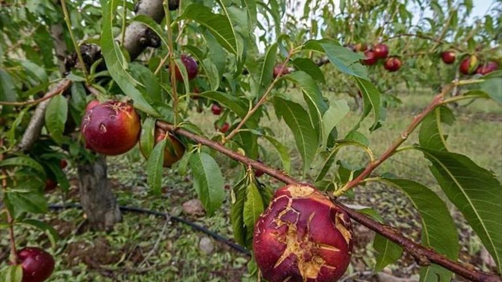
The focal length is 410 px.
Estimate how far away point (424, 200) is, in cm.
33.1
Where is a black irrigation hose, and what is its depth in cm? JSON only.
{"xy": [170, 217], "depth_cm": 129.7}
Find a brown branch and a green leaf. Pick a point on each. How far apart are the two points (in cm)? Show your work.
Brown branch: pixel (397, 141), depth: about 30.5 cm
Green leaf: pixel (299, 129), depth: about 41.1 cm
Difference in the image plane: about 6.2 cm
Depth difference = 41.1 - 30.5 = 10.6 cm
Distance = sqrt(difference in the image plane^2 + depth difference^2) = sqrt(6.2^2 + 10.6^2) = 12.3 cm
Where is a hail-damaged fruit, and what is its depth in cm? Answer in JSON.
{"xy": [111, 127], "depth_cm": 43.8}
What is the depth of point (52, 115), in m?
0.54
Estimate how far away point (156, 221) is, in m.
1.31
